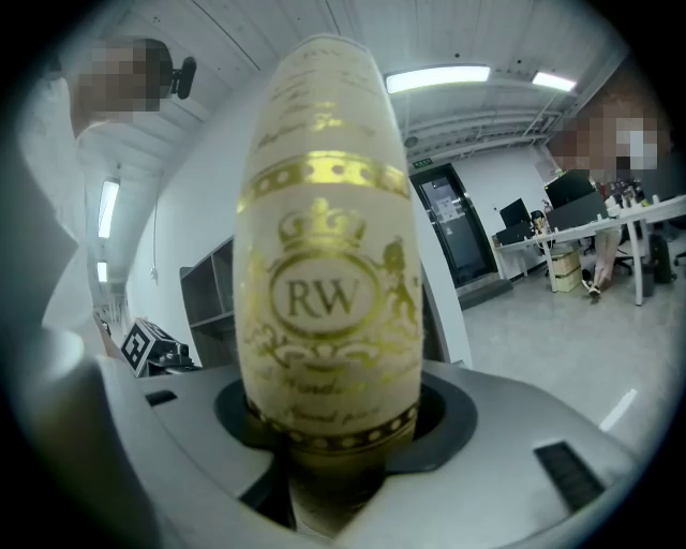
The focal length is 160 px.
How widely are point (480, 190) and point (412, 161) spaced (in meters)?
1.638

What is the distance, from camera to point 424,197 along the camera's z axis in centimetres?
294.7

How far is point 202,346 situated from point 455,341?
967 mm

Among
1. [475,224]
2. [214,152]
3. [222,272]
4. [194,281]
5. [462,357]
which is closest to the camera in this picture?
[462,357]

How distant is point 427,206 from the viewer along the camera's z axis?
2.944 meters

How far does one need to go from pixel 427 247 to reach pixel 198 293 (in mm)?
945

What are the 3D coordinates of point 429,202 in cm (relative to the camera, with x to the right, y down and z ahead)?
(173.2, -139.5, 292.7)

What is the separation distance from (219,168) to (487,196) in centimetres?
417.3

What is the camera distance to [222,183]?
0.636 m

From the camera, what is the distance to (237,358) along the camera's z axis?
1.933 feet

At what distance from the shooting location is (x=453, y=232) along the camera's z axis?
2808mm

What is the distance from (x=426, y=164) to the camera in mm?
2293

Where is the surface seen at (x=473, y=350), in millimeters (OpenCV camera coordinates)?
(1639, 1009, 1610)

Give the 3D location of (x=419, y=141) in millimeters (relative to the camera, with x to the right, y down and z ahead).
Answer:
(1216, -2089, 2052)

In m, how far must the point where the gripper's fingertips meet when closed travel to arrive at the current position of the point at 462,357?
0.479

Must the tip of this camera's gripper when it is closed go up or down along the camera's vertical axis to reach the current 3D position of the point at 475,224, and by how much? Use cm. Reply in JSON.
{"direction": "up", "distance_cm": 97.8}

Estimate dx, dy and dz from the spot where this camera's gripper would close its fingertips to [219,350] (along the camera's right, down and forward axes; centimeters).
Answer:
(-58.7, 32.5, 50.5)

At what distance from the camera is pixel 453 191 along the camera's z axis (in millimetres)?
2773

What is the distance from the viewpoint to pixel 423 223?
1.331 feet

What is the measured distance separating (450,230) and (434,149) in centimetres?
157.9

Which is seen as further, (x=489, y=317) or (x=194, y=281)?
(x=489, y=317)

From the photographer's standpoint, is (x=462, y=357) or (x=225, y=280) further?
(x=225, y=280)

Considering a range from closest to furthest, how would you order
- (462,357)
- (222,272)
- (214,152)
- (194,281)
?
1. (462,357)
2. (222,272)
3. (194,281)
4. (214,152)

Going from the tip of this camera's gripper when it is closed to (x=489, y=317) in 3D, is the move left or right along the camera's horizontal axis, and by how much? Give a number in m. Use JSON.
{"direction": "right", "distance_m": 2.124}

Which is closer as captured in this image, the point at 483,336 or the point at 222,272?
the point at 222,272

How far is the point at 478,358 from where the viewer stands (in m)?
1.562

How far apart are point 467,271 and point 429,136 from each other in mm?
2543
